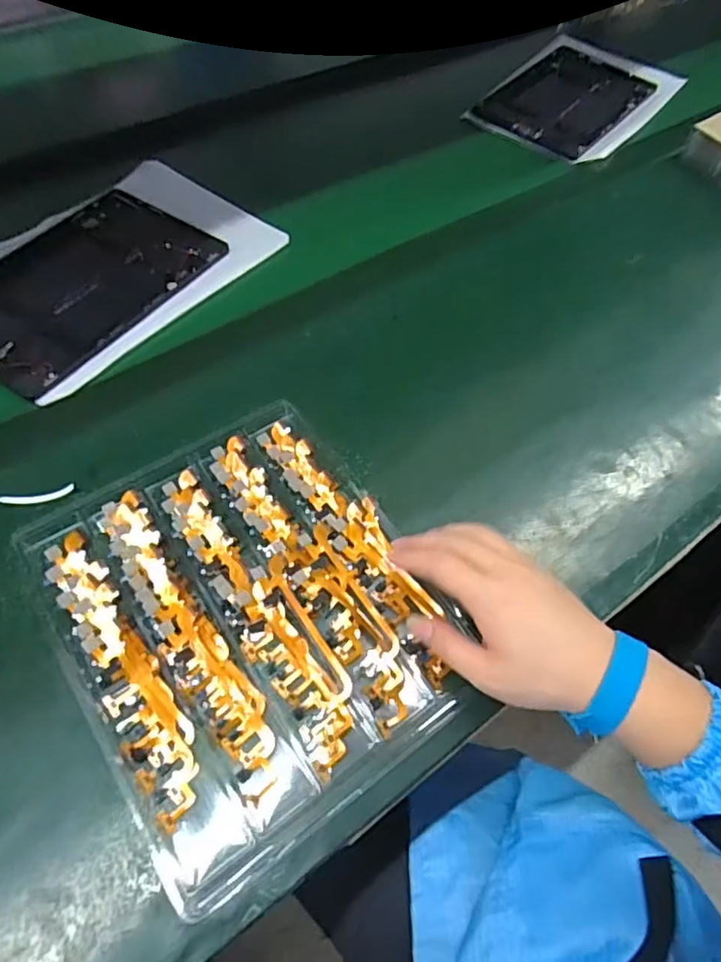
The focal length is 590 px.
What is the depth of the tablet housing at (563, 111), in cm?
81.1
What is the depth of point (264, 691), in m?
0.392
